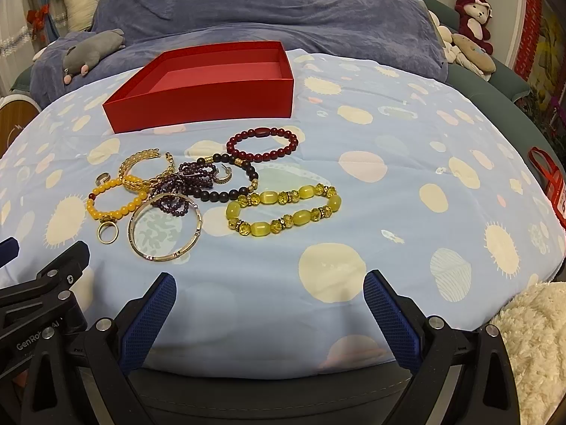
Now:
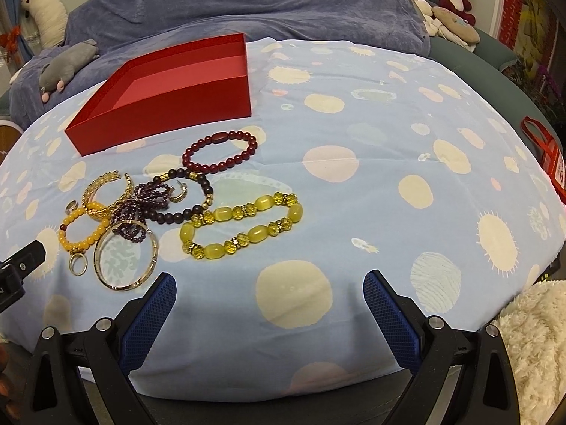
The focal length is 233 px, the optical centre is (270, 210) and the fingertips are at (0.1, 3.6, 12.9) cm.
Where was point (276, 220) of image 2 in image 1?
[318, 207]
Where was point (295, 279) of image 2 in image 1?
[334, 259]
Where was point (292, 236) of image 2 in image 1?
[331, 222]
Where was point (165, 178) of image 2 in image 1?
[209, 160]
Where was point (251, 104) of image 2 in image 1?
[292, 106]
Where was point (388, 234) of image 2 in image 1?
[410, 230]
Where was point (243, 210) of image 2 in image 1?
[288, 195]
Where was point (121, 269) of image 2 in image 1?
[158, 240]
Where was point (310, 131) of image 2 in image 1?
[343, 137]
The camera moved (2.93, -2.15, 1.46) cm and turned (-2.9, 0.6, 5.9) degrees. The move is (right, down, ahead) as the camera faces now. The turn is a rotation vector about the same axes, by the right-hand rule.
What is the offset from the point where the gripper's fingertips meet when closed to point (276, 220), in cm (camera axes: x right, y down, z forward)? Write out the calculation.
Match in image 1: (318, 207)
Lens distortion: small
Without the rotation = (318, 207) rotated by (2.9, -0.6, -5.9) degrees = (314, 190)
Shift in x = 314 - 276 = 38 px
Pixels from centre = 314 - 270 = 44 px
Depth = (focal length * move right - pixels from centre * move ahead) / shift = (233 * 2.93 - 44 * 1.46) / 38 = (682.69 - 64.24) / 38 = 618.45 / 38 = 16.3 cm
Right of the camera = (x - centre x) * depth / focal length = (276 - 270) * 16.3 / 233 = 0.4 cm
Down from the camera = (y - centre y) * depth / focal length = (220 - 210) * 16.3 / 233 = 0.7 cm
Offset = (right, down, depth) - fingertips = (0.4, 0.7, 16.3) - (0.1, 3.6, 12.9) = (0.3, -2.9, 3.4) cm
If I closed now, would that point be between the fingertips? no
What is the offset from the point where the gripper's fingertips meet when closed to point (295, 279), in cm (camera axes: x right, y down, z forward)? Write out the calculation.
Match in image 1: (334, 259)
Lens distortion: small
Without the rotation = (334, 259) rotated by (2.9, -0.6, -5.9) degrees = (335, 240)
Shift in x = 335 - 295 = 40 px
Pixels from centre = 335 - 270 = 65 px
Depth = (focal length * move right - pixels from centre * move ahead) / shift = (233 * 2.93 - 65 * 1.46) / 40 = (682.69 - 94.9) / 40 = 587.79 / 40 = 14.7 cm
Right of the camera = (x - centre x) * depth / focal length = (295 - 270) * 14.7 / 233 = 1.6 cm
Down from the camera = (y - centre y) * depth / focal length = (279 - 210) * 14.7 / 233 = 4.4 cm
Offset = (right, down, depth) - fingertips = (1.6, 4.4, 14.7) - (0.1, 3.6, 12.9) = (1.5, 0.8, 1.8) cm
If I closed now, would that point be between the fingertips? maybe
